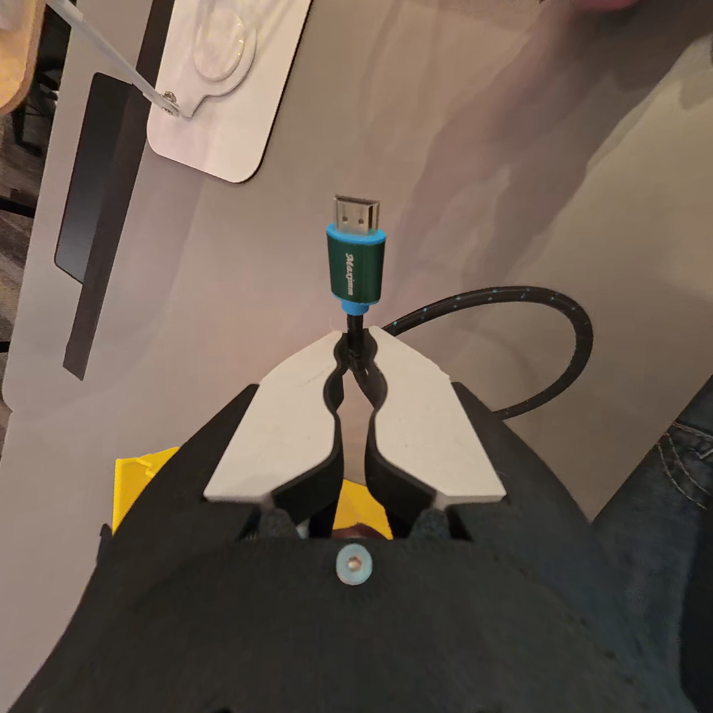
- How far into the scene is pixel <511, 204>, counting from the camera? Tell me briefly.
- Seen from the camera, pixel <511, 204> lies at a depth of 231 millimeters.
- Range to pixel <63, 85>? Tell me briefly.
- The distance between the lens and pixel <63, 85> is 397 millimeters.
- How far does the camera sit from pixel <196, 174>? Tell me briefly.
- From the lens, pixel <196, 174> is about 332 millimeters away.
- From where this photo was taken, how far away is pixel <602, 368>? Tell me briefly.
- From the lens, pixel <602, 368> is about 219 millimeters away.
- Is pixel <317, 586> more distant from the camera than 30 millimeters?
- yes
- How far is pixel <68, 174> from me, looking through this camera? Tell me briefly.
- Pixel <68, 174> lies at roughly 405 millimeters from the camera.
- Give me the depth of pixel <26, 146>. Tell me briefly.
- From the lens, pixel <26, 146> is about 1452 millimeters away.
